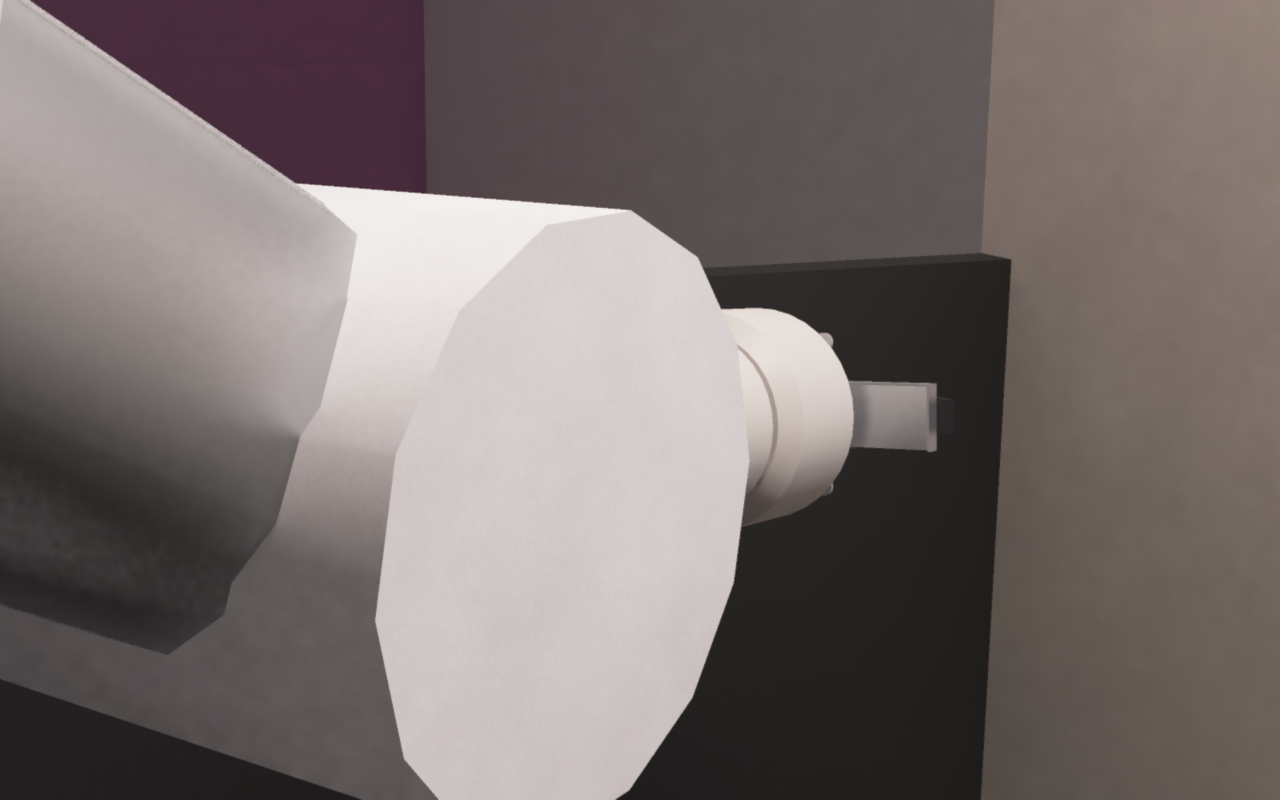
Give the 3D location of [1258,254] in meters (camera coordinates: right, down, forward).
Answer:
(0.199, -0.047, 0.552)

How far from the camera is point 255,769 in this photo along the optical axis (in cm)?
58.2

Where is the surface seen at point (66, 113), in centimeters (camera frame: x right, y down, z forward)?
(-7.3, -3.7, 21.9)

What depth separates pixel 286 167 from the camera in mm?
4002

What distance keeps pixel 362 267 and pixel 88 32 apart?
3.590 meters

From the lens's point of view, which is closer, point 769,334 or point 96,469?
point 96,469

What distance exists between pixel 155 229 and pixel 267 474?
0.042m

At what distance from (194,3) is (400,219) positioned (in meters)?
3.705

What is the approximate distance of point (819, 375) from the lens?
433mm

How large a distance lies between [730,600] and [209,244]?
0.431 meters

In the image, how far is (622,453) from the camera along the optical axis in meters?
0.295

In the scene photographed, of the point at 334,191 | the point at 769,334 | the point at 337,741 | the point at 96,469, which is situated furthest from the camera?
the point at 769,334

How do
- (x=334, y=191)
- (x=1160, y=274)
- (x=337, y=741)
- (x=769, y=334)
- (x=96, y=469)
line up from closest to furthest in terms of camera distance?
(x=96, y=469), (x=337, y=741), (x=334, y=191), (x=769, y=334), (x=1160, y=274)

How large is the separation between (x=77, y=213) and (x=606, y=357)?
97 millimetres

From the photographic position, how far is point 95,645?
0.289m

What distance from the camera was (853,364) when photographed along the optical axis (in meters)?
0.650

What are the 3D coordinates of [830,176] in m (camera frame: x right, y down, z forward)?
(0.378, -0.444, 3.411)

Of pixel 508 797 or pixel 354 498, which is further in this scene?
pixel 508 797

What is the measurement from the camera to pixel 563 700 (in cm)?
28.9

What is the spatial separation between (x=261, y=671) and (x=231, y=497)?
0.033 m

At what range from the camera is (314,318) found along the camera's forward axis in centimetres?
25.7

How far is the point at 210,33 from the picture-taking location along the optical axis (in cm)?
380.5

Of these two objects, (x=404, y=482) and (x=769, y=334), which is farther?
(x=769, y=334)
